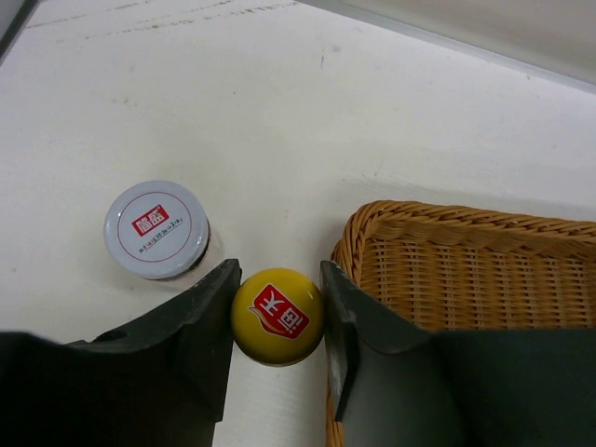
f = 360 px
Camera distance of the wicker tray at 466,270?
12.7 inches
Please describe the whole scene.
Two dark gripper fingers hold a round yellow object with a red label above a pale surface. A container with a white lid stands to the left, and a brown woven basket sits to the right.
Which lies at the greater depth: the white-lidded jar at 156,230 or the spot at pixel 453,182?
the spot at pixel 453,182
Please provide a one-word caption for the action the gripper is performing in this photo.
Grasping
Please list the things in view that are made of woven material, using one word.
Basket
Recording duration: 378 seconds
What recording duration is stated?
The stated recording duration is 378 seconds.
